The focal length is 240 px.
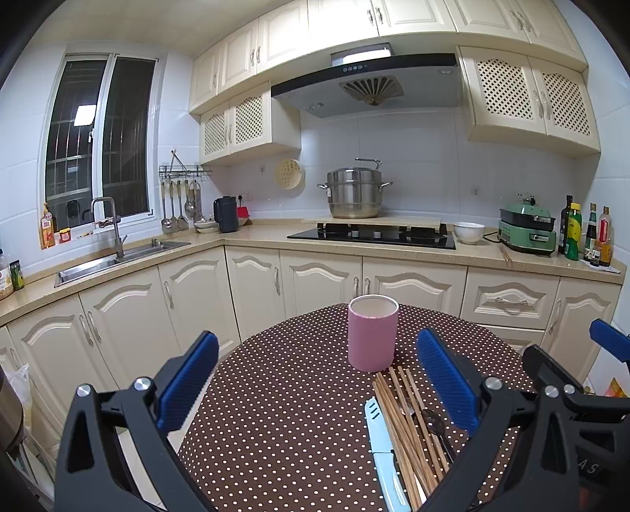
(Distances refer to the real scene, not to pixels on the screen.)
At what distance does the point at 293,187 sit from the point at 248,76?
847 mm

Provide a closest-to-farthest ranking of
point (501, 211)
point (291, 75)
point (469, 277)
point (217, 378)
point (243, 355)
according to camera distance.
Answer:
point (217, 378) → point (243, 355) → point (469, 277) → point (501, 211) → point (291, 75)

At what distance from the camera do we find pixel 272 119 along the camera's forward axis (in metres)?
1.255

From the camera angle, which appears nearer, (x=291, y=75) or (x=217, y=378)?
(x=217, y=378)

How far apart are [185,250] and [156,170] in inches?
32.58

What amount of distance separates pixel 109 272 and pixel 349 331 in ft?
3.285

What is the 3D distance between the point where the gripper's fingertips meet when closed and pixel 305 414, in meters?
0.235

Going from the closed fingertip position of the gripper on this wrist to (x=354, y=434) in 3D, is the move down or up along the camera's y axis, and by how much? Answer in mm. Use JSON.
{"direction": "down", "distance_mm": 183}

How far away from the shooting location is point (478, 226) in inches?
34.26

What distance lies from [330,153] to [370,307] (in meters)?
1.322

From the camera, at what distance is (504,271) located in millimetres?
660

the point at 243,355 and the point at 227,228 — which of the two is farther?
the point at 227,228

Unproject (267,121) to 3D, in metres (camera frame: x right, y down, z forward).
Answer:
(-0.295, -0.856, 1.262)

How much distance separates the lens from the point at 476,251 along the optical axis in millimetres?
777

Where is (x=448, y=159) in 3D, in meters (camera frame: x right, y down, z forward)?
(0.734, -0.580, 1.118)

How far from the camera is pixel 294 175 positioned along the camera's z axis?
1614mm

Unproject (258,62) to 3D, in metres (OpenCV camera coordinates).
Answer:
(-0.354, -1.209, 1.053)

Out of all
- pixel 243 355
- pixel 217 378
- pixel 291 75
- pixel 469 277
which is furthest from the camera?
pixel 291 75

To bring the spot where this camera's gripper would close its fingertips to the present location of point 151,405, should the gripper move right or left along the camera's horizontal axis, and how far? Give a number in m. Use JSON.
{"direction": "left", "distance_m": 0.056}

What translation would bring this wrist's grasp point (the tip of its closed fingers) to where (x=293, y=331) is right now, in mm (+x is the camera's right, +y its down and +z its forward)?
(-48, 110, 369)

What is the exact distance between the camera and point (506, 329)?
27.02 inches

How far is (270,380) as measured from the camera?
361mm

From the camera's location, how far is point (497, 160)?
962 millimetres

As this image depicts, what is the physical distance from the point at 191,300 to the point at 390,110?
1.567m

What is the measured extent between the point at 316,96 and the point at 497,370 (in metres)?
1.363

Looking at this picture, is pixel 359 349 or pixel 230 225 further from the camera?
pixel 230 225

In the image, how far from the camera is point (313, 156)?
1.530 metres
